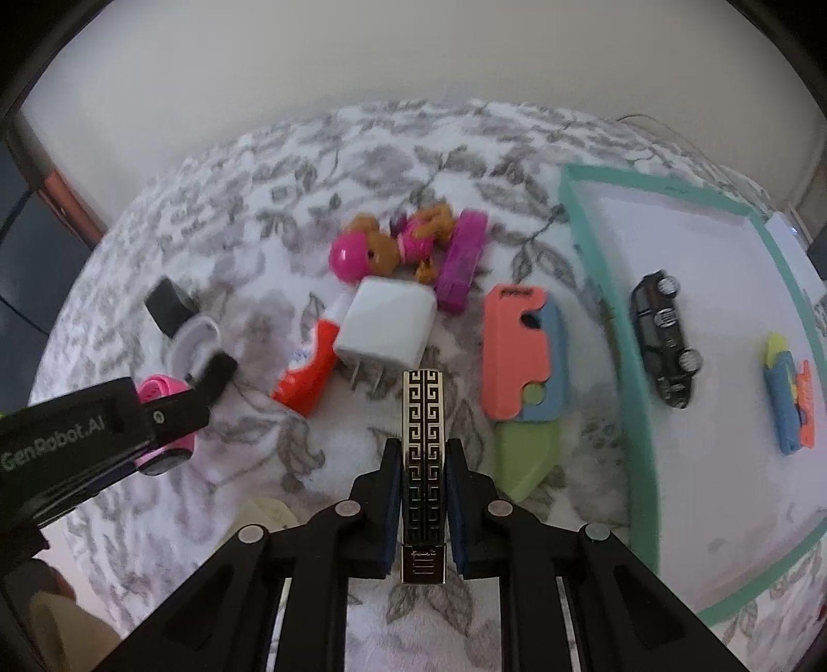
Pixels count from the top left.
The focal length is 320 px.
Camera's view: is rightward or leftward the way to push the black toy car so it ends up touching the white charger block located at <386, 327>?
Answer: leftward
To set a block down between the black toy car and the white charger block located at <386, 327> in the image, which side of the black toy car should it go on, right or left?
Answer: left
